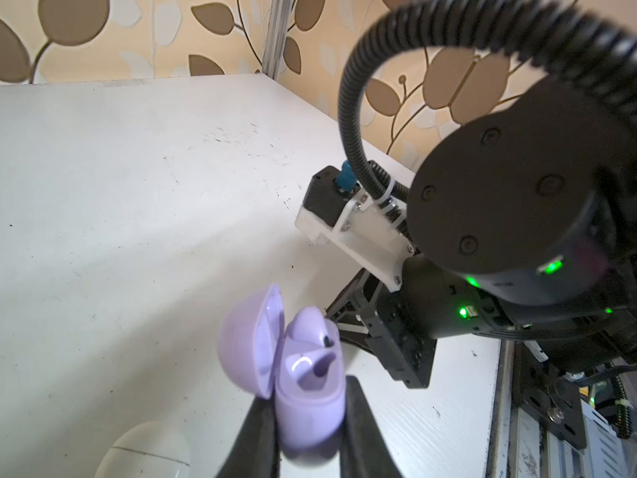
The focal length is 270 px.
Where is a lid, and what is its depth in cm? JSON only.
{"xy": [248, 339], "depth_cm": 7.7}
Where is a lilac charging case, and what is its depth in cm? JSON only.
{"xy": [310, 397], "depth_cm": 7.0}
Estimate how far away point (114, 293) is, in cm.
23.3
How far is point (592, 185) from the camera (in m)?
0.072
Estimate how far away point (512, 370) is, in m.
0.307
